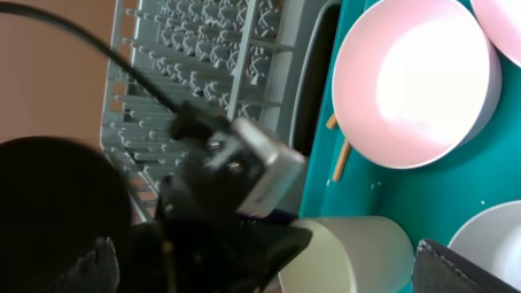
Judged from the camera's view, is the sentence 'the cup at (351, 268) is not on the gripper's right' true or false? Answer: false
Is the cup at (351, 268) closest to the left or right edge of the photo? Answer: right
